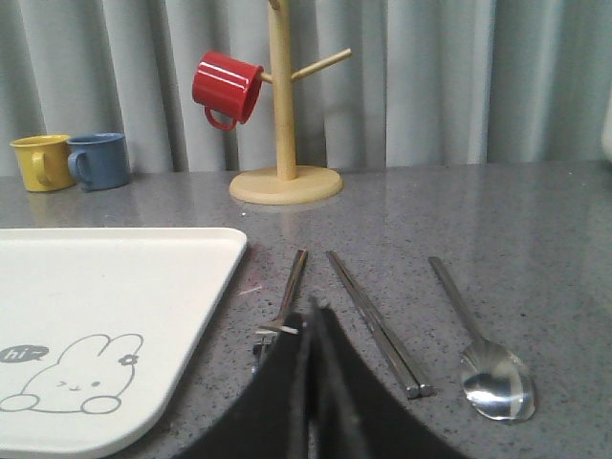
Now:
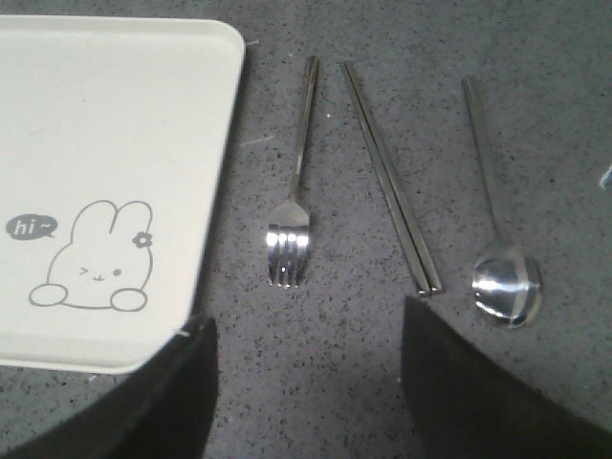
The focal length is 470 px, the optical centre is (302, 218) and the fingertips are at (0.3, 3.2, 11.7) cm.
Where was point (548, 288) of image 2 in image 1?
[542, 389]
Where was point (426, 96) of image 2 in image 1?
[399, 268]
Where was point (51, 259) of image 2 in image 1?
[32, 376]
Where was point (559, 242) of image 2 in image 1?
[543, 355]
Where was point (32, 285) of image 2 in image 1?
[5, 395]
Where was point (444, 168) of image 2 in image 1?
[421, 309]
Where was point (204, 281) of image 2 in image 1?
[182, 390]
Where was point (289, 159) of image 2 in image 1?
[279, 306]
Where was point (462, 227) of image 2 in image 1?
[444, 346]
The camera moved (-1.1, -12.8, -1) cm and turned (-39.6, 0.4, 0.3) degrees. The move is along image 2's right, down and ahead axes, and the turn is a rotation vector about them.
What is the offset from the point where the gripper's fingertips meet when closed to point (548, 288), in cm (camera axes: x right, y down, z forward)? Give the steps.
Match in image 1: (542, 389)
Lens distortion: small
Without the rotation = (542, 389) rotated by (39.6, -0.4, -0.3) degrees = (537, 49)
Disparity in y = 49 - 288 = -239 px
Pixels from centre = 49 - 218 = -169 px
Depth = (focal length * move down - pixels from centre * move ahead) / disparity = (470 * (-12.8) - (-169) * (-1)) / (-239) = (-6016 - 169) / (-239) = -6185 / (-239) = 25.9 cm
Right of the camera: about 13.4 cm
Down from the camera: about 3.8 cm
Offset = (right, down, depth) - fingertips = (13.4, 3.8, 25.9) - (0.3, 3.2, 11.7) = (13.1, 0.6, 14.2) cm
Is that point where the fingertips would close? no
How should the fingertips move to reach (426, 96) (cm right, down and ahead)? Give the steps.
Match in image 1: (399, 268)
Lens distortion: small
Without the rotation = (399, 268) rotated by (39.6, -0.4, -0.3) degrees = (413, -94)
Disparity in y = -94 - 96 = -190 px
Pixels from centre = -94 - 218 = -312 px
Depth = (focal length * move down - pixels from centre * move ahead) / disparity = (470 * (-12.8) - (-312) * (-1)) / (-190) = (-6016 - 312) / (-190) = -6328 / (-190) = 33.3 cm
Right of the camera = (x - centre x) * depth / focal length = (426 - 302) * 33.3 / 470 = 8.8 cm
Down from the camera = (y - centre y) * depth / focal length = (96 - 218) * 33.3 / 470 = -8.6 cm
Offset = (right, down, depth) - fingertips = (8.8, -8.6, 33.3) - (0.3, 3.2, 11.7) = (8.5, -11.8, 21.6) cm
Is that point where the fingertips would close? no
